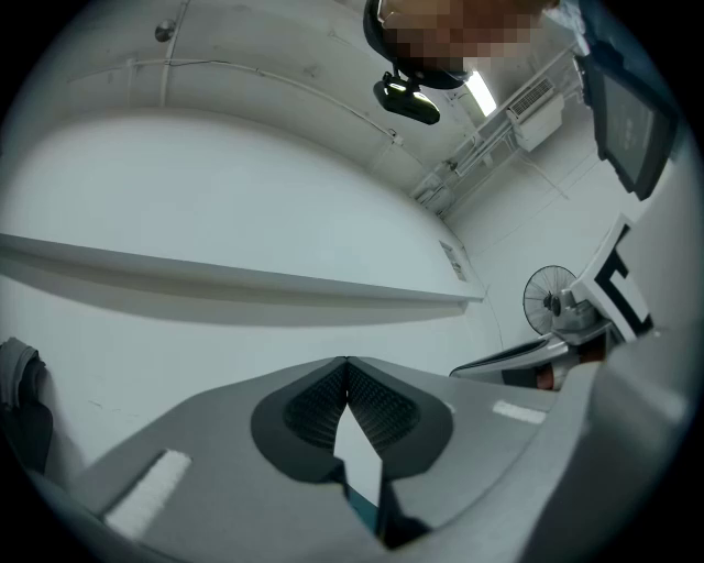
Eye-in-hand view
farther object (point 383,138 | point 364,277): Point 383,138
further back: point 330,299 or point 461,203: Point 461,203
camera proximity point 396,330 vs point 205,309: Point 205,309
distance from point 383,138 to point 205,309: 88 in
